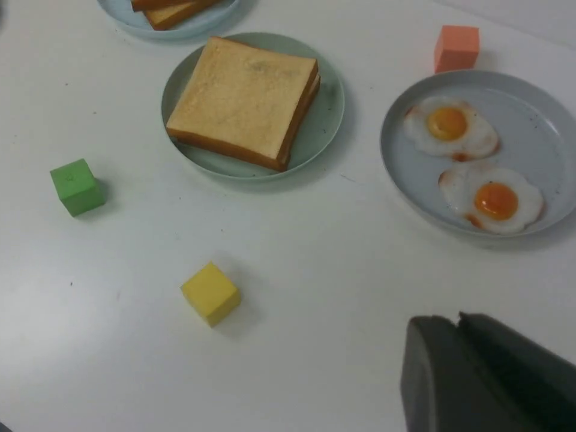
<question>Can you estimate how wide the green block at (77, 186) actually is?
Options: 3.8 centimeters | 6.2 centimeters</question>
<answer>3.8 centimeters</answer>
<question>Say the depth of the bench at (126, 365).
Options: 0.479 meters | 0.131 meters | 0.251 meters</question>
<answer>0.479 meters</answer>
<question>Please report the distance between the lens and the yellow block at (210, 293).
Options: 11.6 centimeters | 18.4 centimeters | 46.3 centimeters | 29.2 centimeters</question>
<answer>46.3 centimeters</answer>
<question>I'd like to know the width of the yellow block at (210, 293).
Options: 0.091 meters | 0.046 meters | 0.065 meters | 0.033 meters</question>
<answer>0.046 meters</answer>
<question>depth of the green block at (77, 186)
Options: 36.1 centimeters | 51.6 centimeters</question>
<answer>51.6 centimeters</answer>
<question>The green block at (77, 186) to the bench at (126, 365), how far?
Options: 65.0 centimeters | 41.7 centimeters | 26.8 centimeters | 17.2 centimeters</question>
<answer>17.2 centimeters</answer>
